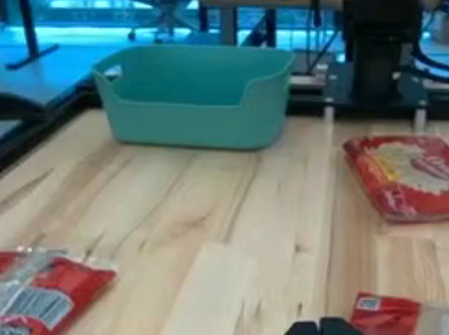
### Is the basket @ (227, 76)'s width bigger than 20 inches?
no

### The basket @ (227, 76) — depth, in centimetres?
70.6

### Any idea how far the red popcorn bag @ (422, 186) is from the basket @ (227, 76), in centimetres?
30.3

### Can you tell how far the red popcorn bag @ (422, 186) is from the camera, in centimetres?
50.6

